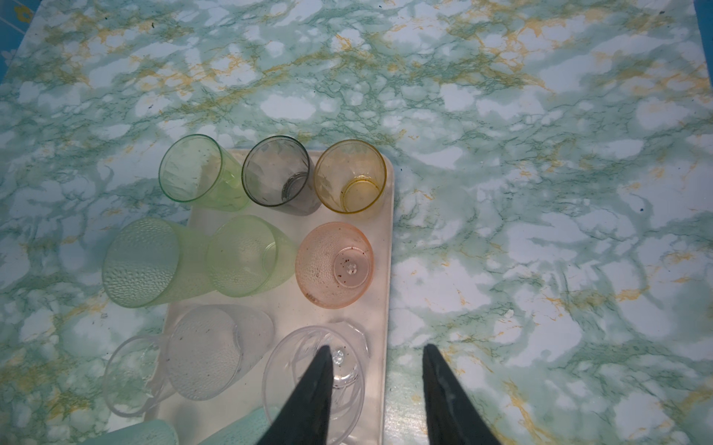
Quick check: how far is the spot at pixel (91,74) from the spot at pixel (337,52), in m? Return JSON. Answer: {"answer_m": 0.425}
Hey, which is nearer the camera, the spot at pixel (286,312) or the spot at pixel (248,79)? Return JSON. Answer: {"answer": "spot at pixel (286,312)"}
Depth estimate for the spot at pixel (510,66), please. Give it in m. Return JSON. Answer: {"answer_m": 0.347}
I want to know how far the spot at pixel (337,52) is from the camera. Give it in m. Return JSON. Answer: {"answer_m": 0.382}
